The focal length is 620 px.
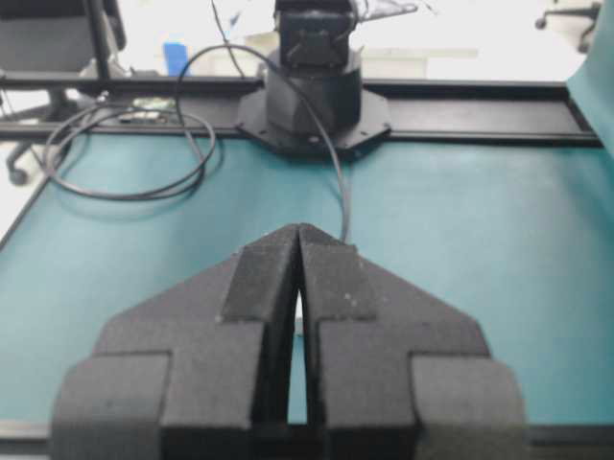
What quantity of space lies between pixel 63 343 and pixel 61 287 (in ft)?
0.252

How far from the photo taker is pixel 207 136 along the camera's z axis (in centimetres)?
80.1

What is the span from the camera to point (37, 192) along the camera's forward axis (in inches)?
27.26

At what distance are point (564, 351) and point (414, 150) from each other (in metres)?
0.353

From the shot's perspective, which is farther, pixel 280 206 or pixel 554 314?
pixel 280 206

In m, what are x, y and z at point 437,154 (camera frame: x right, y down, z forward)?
(0.165, -0.103, 0.761)

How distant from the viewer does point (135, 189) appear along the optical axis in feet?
2.295

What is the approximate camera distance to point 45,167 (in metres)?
0.725

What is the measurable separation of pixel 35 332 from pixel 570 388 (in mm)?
419

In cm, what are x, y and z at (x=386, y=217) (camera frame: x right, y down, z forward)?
(8.6, -2.3, 64.8)

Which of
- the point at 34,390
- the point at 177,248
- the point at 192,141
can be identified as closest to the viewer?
the point at 34,390

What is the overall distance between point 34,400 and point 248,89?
567 mm

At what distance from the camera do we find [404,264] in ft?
1.899

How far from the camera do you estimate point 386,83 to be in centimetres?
87.6

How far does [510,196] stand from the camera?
2.223 ft

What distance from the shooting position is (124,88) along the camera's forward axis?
89.4cm

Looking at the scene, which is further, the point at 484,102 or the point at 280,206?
the point at 484,102

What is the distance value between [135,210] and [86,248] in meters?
0.077

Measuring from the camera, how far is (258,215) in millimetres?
652

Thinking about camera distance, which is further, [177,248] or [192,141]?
[192,141]

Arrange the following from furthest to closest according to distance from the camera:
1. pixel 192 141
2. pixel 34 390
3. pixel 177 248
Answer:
pixel 192 141 → pixel 177 248 → pixel 34 390

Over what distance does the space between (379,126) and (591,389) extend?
1.332 ft

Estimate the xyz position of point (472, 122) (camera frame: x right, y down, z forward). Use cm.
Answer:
(21.9, -15.2, 80.6)
